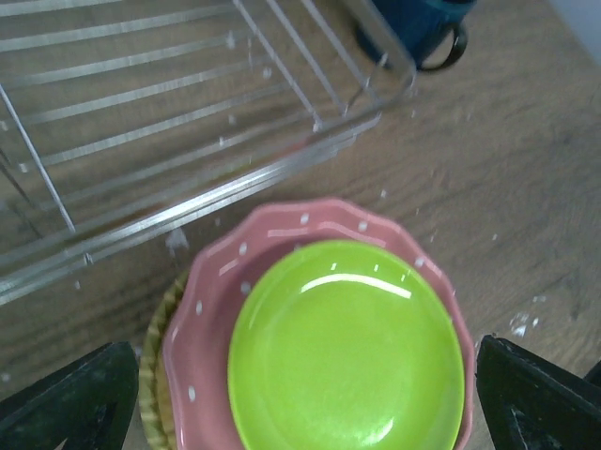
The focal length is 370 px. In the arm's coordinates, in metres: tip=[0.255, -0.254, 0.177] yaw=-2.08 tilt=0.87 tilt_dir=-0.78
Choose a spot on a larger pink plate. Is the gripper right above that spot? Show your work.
Larger pink plate: at (211, 291)
Where the gripper would land: (244, 371)
Error right in the image: about -0.019 m
Error up in the image: about 0.043 m
Image right, in the arm's axes = (cos(yaw), sin(yaw)) = (cos(-2.08), sin(-2.08)) = (-0.487, -0.873)
Image up, in the arm's axes = (-sin(yaw), cos(yaw)) = (0.873, -0.487)
Move = error right * image right + error up * image up = -0.019 * (-0.487, -0.873) + 0.043 * (0.873, -0.487) = (0.047, -0.004) m
Target = tip + move = (0.255, -0.254) + (0.047, -0.004) = (0.302, -0.258) m
Length of the move = sqrt(0.047^2 + (-0.004)^2) = 0.047 m
Lined up (within 0.02 m)? 0.047 >= 0.02, so no
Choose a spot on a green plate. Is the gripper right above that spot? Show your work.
Green plate: at (347, 347)
Where the gripper would land: (244, 371)
Error right in the image: about 0.064 m
Error up in the image: about 0.014 m
Image right, in the arm's axes = (cos(yaw), sin(yaw)) = (cos(-2.08), sin(-2.08)) = (-0.487, -0.873)
Image up, in the arm's axes = (-sin(yaw), cos(yaw)) = (0.873, -0.487)
Move = error right * image right + error up * image up = 0.064 * (-0.487, -0.873) + 0.014 * (0.873, -0.487) = (-0.019, -0.063) m
Target = tip + move = (0.255, -0.254) + (-0.019, -0.063) = (0.236, -0.317) m
Length of the move = sqrt((-0.019)^2 + (-0.063)^2) = 0.066 m
Lined up (within 0.02 m)? 0.066 >= 0.02, so no
